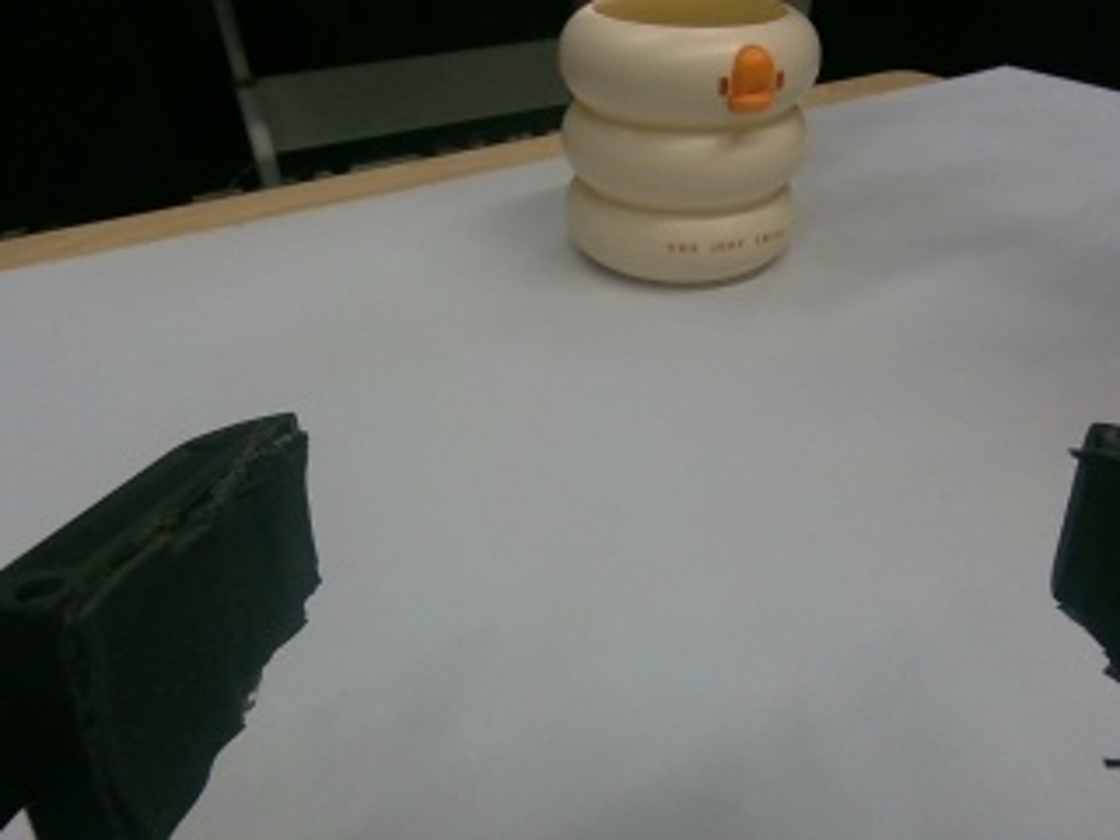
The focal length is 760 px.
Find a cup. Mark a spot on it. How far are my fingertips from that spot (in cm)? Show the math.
Where the fingertips would meet: at (681, 464), depth: about 11.2 cm
Cup: at (687, 71), depth: about 26.4 cm
Forward = object depth - fingertip depth = 26.4 - 11.2 = 15.2 cm
Right of the fingertips: about 1.7 cm
Down from the fingertips: about -12.8 cm
Distance = sqrt(forward^2 + right^2 + down^2) = sqrt(15.2^2 + 1.7^2 + (-12.8)^2) = 19.9 cm
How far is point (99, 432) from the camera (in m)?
0.243
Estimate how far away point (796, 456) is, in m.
0.234
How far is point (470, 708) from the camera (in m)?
0.166
